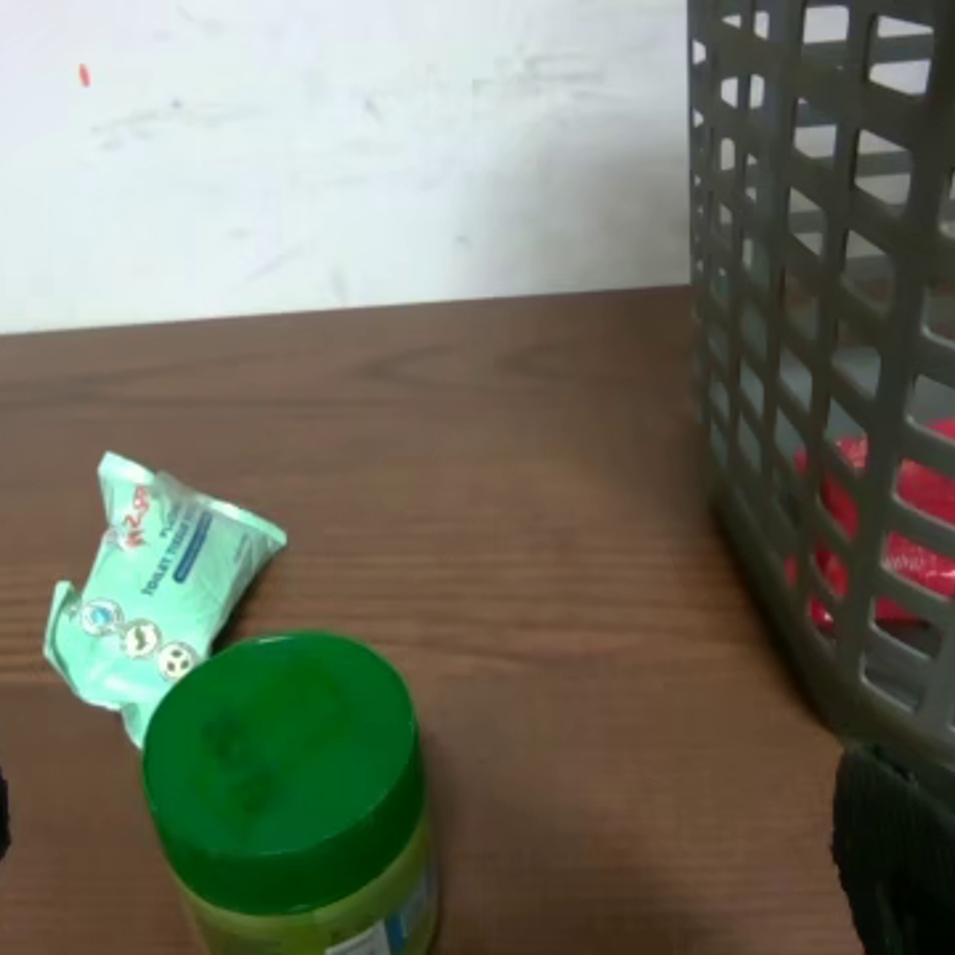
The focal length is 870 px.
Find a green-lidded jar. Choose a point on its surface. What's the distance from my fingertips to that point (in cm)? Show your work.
Where the fingertips would meet: at (404, 783), depth ≈ 9.5 cm
Green-lidded jar: at (282, 746), depth ≈ 20.3 cm
Ahead = object depth - fingertip depth = 20.3 - 9.5 = 10.8 cm
Right of the fingertips ≈ -3.0 cm
Down from the fingertips ≈ 2.9 cm
Straight-line distance = √(ahead² + right² + down²) = √(10.8² + (-3.0)² + 2.9²) = 11.6 cm
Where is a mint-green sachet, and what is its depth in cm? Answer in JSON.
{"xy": [187, 547], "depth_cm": 33.7}
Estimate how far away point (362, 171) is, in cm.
56.6
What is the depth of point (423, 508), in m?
0.415
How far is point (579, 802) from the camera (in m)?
0.278
